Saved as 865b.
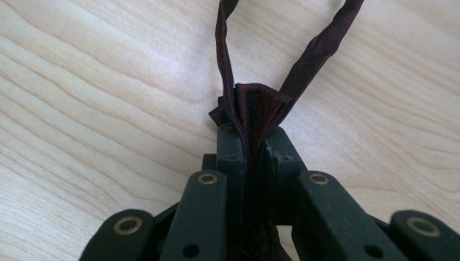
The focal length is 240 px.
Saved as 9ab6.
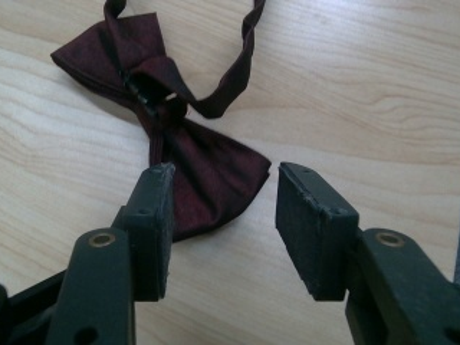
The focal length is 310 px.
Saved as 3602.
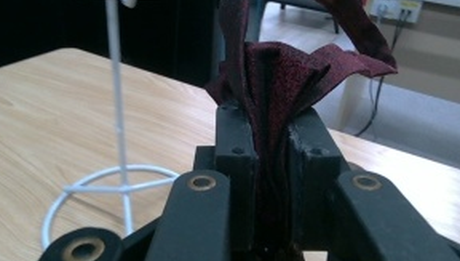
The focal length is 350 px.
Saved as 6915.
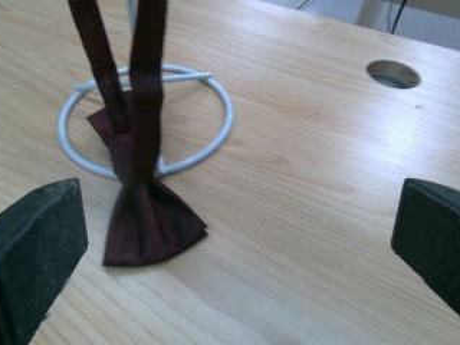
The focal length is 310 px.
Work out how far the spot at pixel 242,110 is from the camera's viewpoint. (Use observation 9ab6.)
164mm
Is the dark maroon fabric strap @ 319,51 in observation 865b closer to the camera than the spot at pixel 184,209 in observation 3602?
no
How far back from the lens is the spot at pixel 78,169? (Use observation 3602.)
364mm
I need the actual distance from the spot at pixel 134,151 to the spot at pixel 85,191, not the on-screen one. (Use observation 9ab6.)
30mm
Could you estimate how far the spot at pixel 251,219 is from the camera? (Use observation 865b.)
92mm
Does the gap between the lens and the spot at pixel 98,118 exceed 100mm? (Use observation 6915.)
yes
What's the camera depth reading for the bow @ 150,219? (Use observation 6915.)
175mm
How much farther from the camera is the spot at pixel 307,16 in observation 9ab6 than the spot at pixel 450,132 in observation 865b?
52mm
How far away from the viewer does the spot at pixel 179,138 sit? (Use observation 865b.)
118mm
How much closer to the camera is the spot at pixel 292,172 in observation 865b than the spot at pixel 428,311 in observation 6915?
85mm
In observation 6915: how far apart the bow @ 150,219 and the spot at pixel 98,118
109mm
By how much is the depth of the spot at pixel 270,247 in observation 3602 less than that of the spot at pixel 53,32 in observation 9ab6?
69mm
